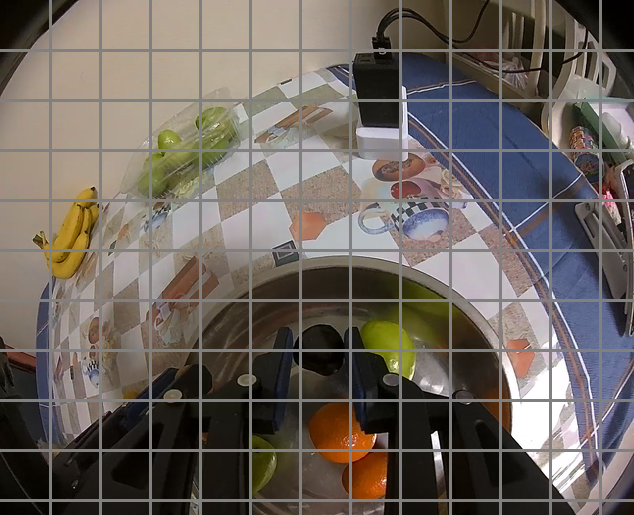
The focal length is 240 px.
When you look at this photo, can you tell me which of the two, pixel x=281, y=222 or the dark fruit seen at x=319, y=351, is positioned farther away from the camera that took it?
The more distant is pixel x=281, y=222.

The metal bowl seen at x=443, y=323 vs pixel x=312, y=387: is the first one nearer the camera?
yes

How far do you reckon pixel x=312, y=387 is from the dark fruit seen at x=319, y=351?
About 5.0cm apart.

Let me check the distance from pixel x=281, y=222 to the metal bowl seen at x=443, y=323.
The distance is about 15.1cm.

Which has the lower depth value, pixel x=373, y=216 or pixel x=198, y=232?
Pixel x=373, y=216 is the nearer one.

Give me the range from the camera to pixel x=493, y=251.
15.1cm from the camera.

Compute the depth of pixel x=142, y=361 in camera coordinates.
It's about 19.5cm away.

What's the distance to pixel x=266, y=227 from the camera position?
Depth: 20.8cm.

